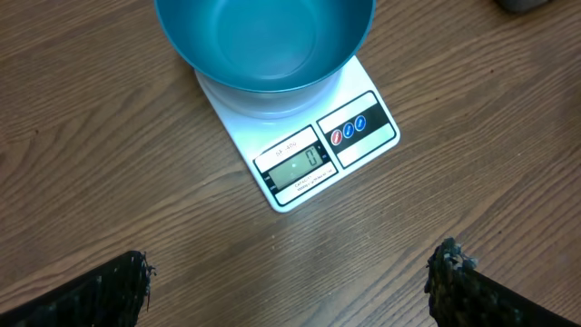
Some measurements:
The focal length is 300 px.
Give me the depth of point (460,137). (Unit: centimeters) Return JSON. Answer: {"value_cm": 32.3}
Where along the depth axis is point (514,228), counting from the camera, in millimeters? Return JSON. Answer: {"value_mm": 314}
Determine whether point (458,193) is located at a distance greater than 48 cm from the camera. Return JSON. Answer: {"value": false}
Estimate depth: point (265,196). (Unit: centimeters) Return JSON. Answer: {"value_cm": 28.5}
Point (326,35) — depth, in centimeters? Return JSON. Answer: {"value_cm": 28.0}
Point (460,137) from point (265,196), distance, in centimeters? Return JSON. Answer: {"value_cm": 22.3}
